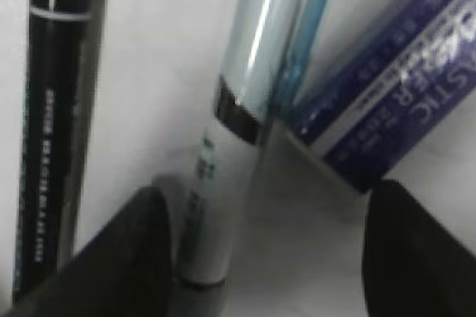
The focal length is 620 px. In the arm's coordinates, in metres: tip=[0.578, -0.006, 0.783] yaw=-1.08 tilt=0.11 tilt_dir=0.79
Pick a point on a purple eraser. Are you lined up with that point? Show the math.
Purple eraser: pixel (423, 76)
Where the gripper would land: (269, 225)
Error right in the image: about 0.026 m
Error up in the image: about 0.035 m
Image right, in the arm's axes = (cos(yaw), sin(yaw)) = (cos(-1.08), sin(-1.08)) = (0.471, -0.882)
Image up, in the arm's axes = (-sin(yaw), cos(yaw)) = (0.882, 0.471)
Move = error right * image right + error up * image up = 0.026 * (0.471, -0.882) + 0.035 * (0.882, 0.471) = (0.043, -0.006) m
Goal = tip + move = (0.578, -0.006) + (0.043, -0.006) = (0.621, -0.012) m
Length of the move = sqrt(0.043^2 + (-0.006)^2) = 0.043 m
Lined up (within 0.02 m)? 0.043 >= 0.02, so no
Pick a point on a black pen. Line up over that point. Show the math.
Black pen: pixel (58, 52)
Where the gripper would land: (269, 225)
Error right in the image: about -0.034 m
Error up in the image: about 0.038 m
Image right, in the arm's axes = (cos(yaw), sin(yaw)) = (cos(-1.08), sin(-1.08)) = (0.471, -0.882)
Image up, in the arm's axes = (-sin(yaw), cos(yaw)) = (0.882, 0.471)
Move = error right * image right + error up * image up = -0.034 * (0.471, -0.882) + 0.038 * (0.882, 0.471) = (0.018, 0.048) m
Goal = tip + move = (0.578, -0.006) + (0.018, 0.048) = (0.596, 0.042) m
Length of the move = sqrt(0.018^2 + 0.048^2) = 0.051 m
Lined up to begin with (within 0.02 m)? 0.051 >= 0.02, so no
